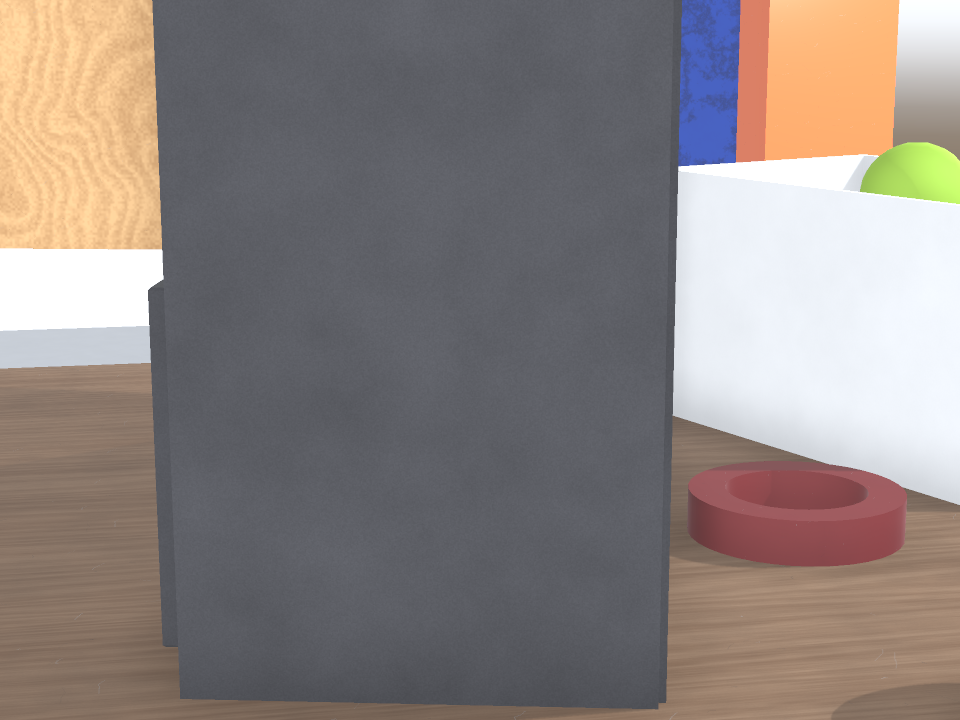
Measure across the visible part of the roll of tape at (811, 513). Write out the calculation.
Physical size ≈ 11.2 cm
Edge pixels: (688, 508), (905, 518)
Apparent size = √((905 - 688)² + (518 - 508)²) = 217 px
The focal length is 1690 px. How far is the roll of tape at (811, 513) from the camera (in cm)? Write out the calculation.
Distance = focal length × physical size / apparent size = 1690 × 11.2 / 217 = 87.2 cm
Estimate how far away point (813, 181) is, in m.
1.236
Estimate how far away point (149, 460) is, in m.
1.059
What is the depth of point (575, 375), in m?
0.656
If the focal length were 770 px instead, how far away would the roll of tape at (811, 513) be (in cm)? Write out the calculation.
Distance = focal length × physical size / apparent size = 770 × 11.2 / 217 = 39.7 cm
